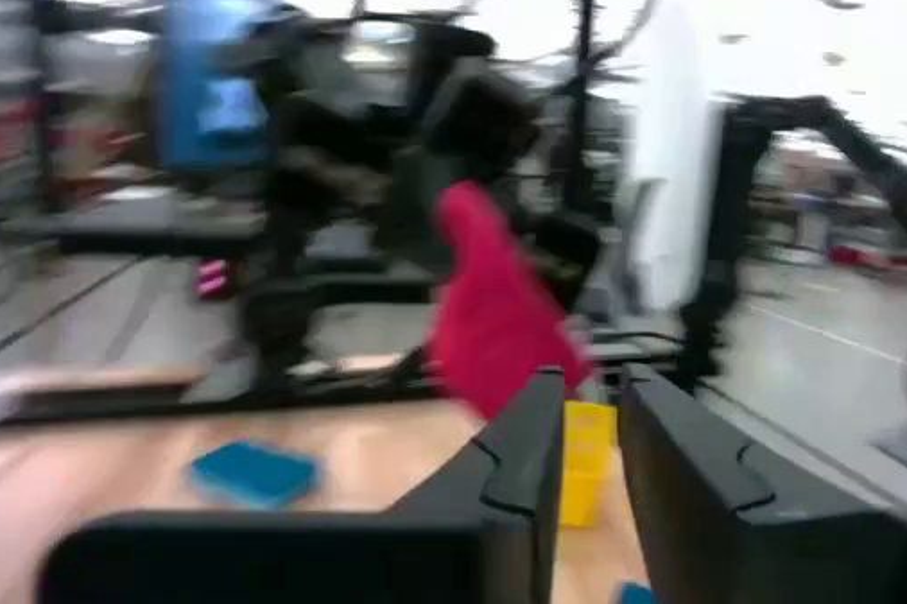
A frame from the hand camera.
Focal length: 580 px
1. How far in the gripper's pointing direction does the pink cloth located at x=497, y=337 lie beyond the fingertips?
4.5 inches.
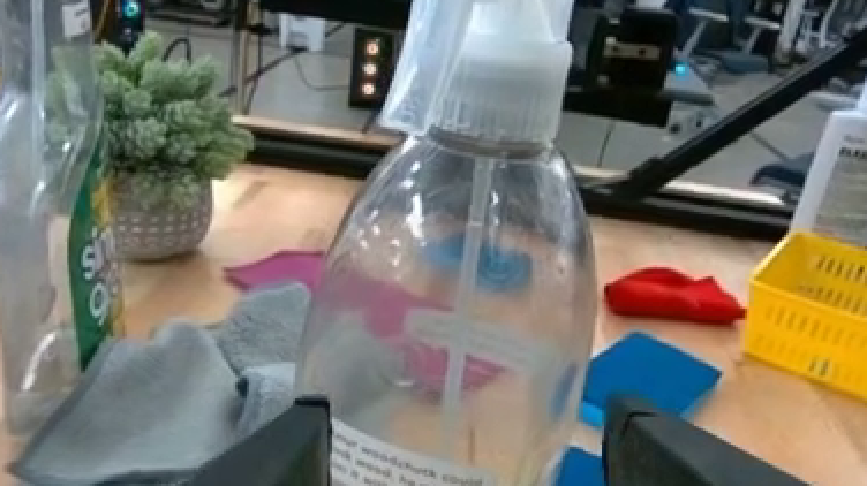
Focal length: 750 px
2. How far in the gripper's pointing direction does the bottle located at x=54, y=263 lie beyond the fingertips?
7.8 inches.
